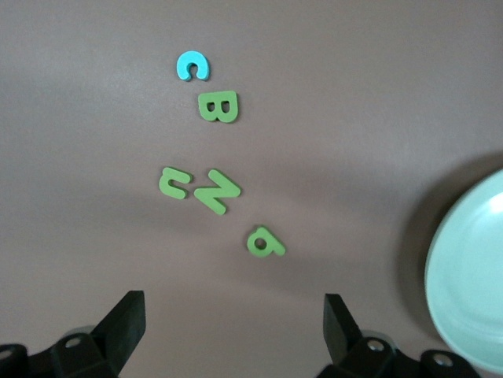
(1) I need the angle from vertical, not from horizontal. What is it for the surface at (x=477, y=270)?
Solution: 89 degrees.
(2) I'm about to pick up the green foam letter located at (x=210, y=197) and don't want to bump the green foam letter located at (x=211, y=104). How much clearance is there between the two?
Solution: 1.5 inches.
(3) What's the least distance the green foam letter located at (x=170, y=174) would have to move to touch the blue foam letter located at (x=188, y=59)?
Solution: 2.8 inches.
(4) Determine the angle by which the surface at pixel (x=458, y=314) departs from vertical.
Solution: 68 degrees.
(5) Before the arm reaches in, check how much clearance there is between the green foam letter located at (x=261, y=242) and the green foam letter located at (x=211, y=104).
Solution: 3.7 inches.
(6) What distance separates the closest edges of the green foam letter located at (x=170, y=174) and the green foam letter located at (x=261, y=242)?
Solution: 2.6 inches.
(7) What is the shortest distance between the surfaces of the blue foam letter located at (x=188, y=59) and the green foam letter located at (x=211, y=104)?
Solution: 0.4 inches.
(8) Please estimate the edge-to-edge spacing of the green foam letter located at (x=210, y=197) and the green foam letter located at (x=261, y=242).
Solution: 1.2 inches.
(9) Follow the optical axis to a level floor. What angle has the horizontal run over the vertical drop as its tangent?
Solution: 10 degrees.
